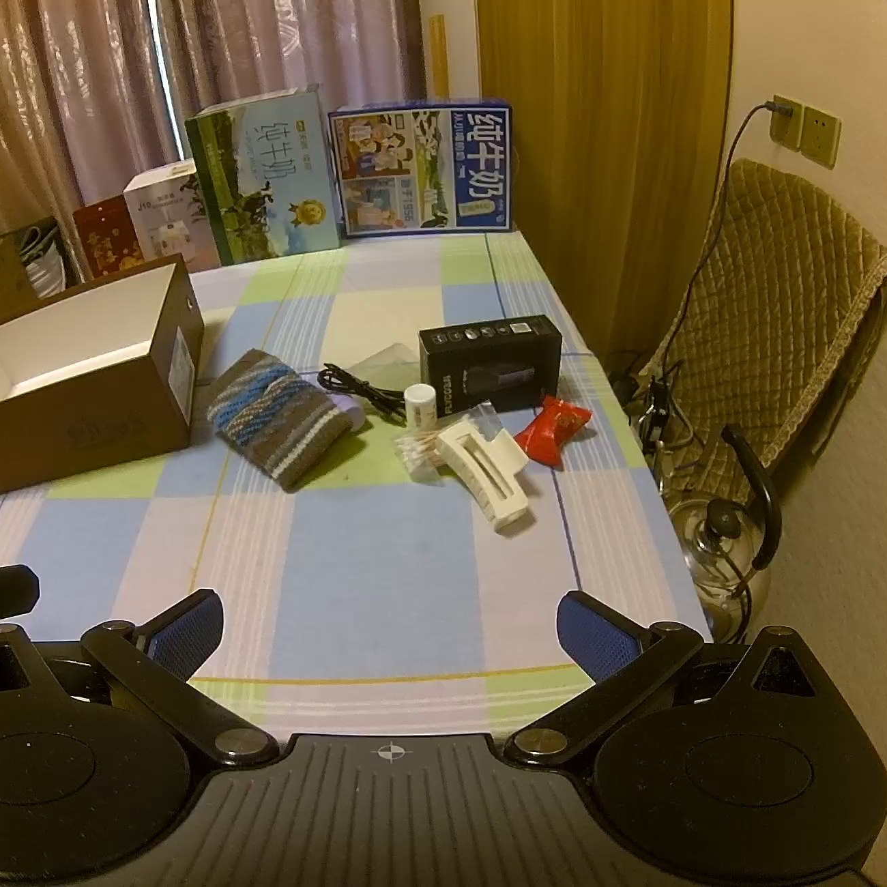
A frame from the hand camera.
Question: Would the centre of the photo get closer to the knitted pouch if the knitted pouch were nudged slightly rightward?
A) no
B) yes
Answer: B

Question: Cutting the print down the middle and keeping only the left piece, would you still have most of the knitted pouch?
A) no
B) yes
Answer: B

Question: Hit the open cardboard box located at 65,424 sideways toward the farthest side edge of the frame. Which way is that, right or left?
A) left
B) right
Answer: B

